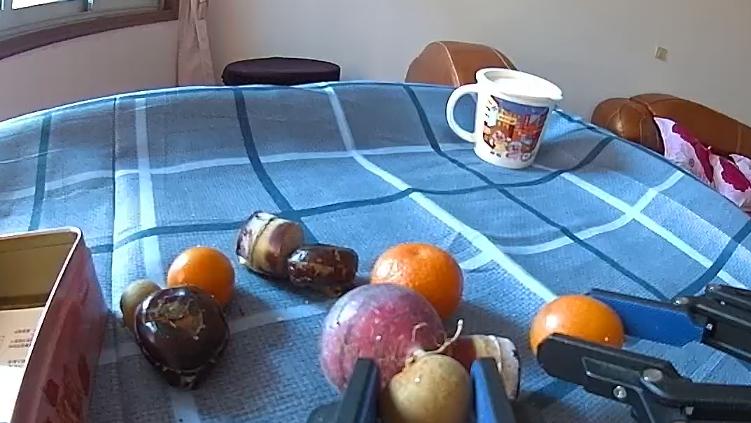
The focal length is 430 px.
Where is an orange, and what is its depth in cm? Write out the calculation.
Pixel: (423, 267)
Edge pixels: (383, 253), (461, 294)
Size in the image = √((461 − 383)² + (294 − 253)²) = 88 px
True size ≈ 4.5 cm
Depth = focal length × true size / size in the image = 430 × 4.5 / 88 = 22.0 cm
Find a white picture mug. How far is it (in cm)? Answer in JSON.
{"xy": [516, 103], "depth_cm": 42.7}
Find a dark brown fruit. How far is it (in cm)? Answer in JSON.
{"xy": [182, 331], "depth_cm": 15.7}
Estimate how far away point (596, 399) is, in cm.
19.7
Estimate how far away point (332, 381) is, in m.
0.159
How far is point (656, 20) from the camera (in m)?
2.205
